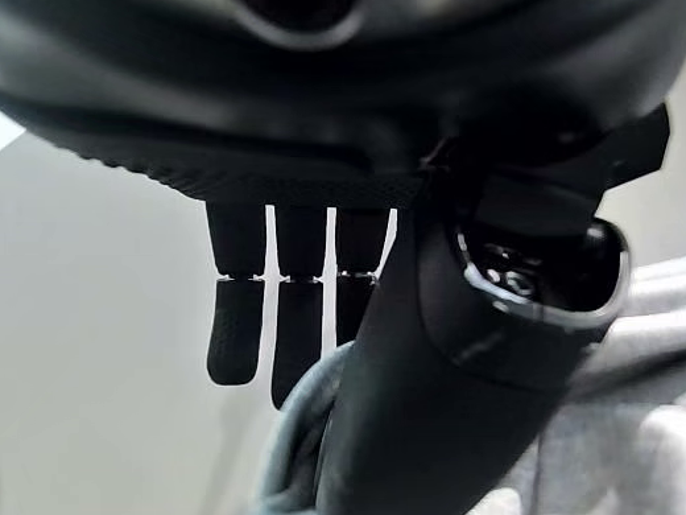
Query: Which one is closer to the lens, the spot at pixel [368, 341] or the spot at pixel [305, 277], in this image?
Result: spot at pixel [368, 341]
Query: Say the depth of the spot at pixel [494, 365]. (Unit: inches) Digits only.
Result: 2.3
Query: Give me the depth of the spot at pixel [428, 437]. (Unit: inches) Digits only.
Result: 2.8
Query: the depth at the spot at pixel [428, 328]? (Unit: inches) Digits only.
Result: 2.4
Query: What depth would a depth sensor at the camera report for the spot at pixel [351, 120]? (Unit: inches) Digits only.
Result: 2.3
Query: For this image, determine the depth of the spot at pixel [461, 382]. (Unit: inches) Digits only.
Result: 2.5
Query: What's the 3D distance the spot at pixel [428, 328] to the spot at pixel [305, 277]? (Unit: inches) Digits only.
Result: 3.9
